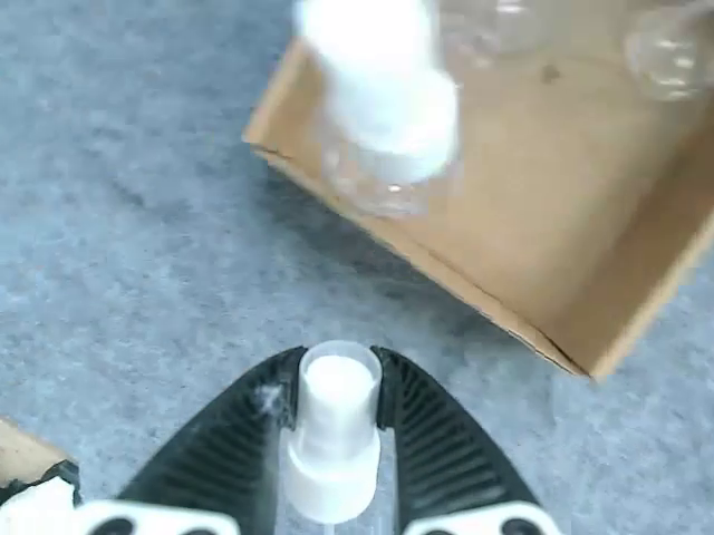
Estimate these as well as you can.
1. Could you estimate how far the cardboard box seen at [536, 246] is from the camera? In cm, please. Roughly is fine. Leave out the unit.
21
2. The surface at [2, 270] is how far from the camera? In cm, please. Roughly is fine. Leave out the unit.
22
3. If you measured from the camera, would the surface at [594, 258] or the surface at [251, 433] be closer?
surface at [251, 433]
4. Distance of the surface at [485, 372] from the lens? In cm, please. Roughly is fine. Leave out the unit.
22
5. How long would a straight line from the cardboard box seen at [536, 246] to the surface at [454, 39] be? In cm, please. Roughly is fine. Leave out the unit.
9
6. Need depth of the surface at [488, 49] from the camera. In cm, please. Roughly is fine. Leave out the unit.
20
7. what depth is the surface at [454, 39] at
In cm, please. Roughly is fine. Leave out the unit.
20
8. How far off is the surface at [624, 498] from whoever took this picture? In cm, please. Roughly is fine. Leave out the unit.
23
